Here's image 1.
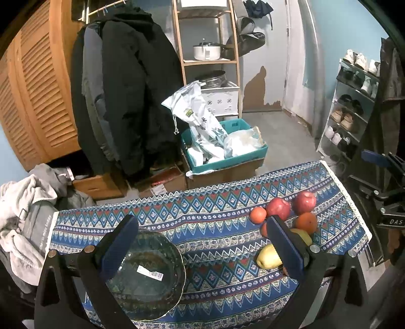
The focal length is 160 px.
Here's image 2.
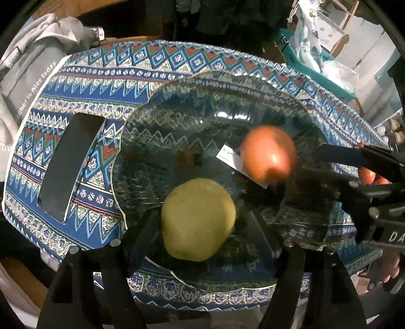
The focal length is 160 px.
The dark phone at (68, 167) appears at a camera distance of fifteen centimetres.
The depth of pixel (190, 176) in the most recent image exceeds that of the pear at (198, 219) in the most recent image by seven centimetres.
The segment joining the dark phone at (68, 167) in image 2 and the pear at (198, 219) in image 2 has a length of nineteen centimetres.
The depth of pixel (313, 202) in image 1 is thirty-five centimetres.
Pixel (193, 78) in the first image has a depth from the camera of eighty-eight centimetres.
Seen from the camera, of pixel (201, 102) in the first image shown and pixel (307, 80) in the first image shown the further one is pixel (307, 80) in the first image shown.
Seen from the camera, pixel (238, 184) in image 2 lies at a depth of eighteen centimetres.
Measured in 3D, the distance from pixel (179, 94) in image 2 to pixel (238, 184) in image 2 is thirteen centimetres.
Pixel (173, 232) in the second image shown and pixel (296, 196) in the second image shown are sixteen centimetres apart.
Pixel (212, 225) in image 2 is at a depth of ten centimetres.
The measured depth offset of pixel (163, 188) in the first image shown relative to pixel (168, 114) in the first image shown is twenty centimetres.
